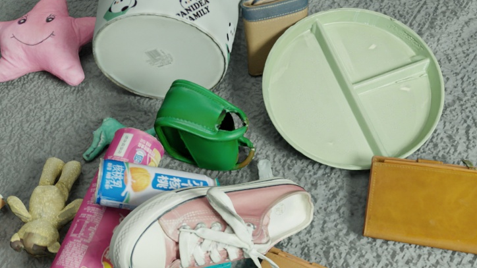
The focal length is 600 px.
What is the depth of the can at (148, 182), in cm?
68.8
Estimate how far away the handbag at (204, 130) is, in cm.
76.3
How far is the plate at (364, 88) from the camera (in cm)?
78.8
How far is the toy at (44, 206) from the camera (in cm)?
78.9
